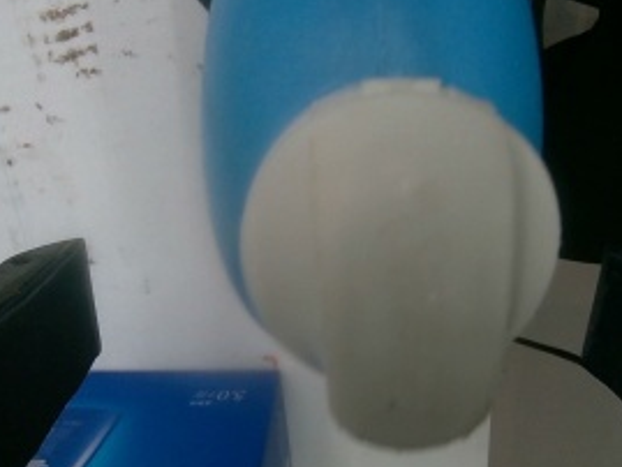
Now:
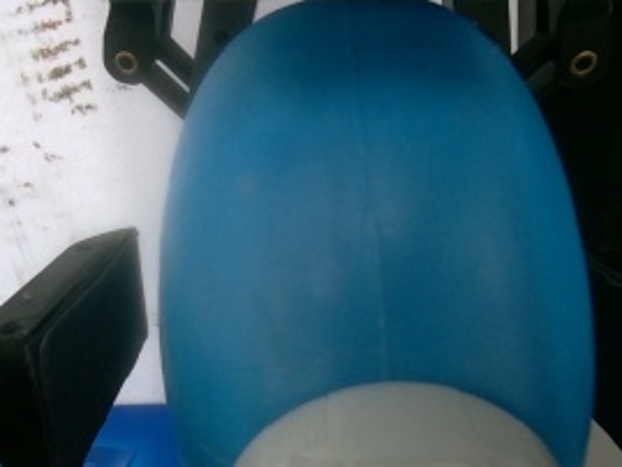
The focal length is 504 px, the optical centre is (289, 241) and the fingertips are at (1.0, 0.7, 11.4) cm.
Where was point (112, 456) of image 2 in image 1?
[95, 416]
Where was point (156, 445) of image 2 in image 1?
[140, 408]
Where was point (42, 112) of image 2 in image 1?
[47, 73]
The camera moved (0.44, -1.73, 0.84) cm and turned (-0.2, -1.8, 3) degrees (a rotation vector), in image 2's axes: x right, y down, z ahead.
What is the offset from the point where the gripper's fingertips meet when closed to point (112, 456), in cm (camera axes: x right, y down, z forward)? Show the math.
Match in image 1: (95, 416)
Lens distortion: small
With the camera's turn undone = (95, 416) rotated by (0.2, 1.8, -3) degrees = (122, 421)
Disparity in y = 421 − 456 = -35 px
Pixels from centre = 421 − 241 = 180 px
Depth = (focal length × move down − pixels from centre × move ahead) ÷ disparity = (504 × (-1.73) − 180 × 0.84) ÷ (-35) = (-871.92 − 151.2) ÷ (-35) = -1023.12 ÷ (-35) = 29.2 cm
Right of the camera ≈ -10.3 cm
Down from the camera ≈ 12.6 cm
Offset = (right, down, depth) − fingertips = (-10.3, 12.6, 29.2) − (1.0, 0.7, 11.4) = (-11.3, 11.9, 17.8) cm
Between the fingers? no
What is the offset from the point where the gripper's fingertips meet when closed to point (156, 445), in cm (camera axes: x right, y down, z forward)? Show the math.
Match in image 1: (140, 408)
Lens distortion: small
With the camera's turn undone = (140, 408) rotated by (0.2, 1.8, -3) degrees = (166, 412)
Disparity in y = 412 − 445 = -33 px
Pixels from centre = 412 − 241 = 171 px
Depth = (focal length × move down − pixels from centre × move ahead) ÷ disparity = (504 × (-1.73) − 171 × 0.84) ÷ (-33) = (-871.92 − 143.64) ÷ (-33) = -1015.56 ÷ (-33) = 30.8 cm
Right of the camera = (x − centre x) × depth ÷ focal length = (156 − 289) × 30.8 ÷ 504 = -8.1 cm
Down from the camera = (y − centre y) × depth ÷ focal length = (445 − 241) × 30.8 ÷ 504 = 12.5 cm
Offset = (right, down, depth) − fingertips = (-8.1, 12.5, 30.8) − (1.0, 0.7, 11.4) = (-9.1, 11.8, 19.4) cm
Between the fingers? no
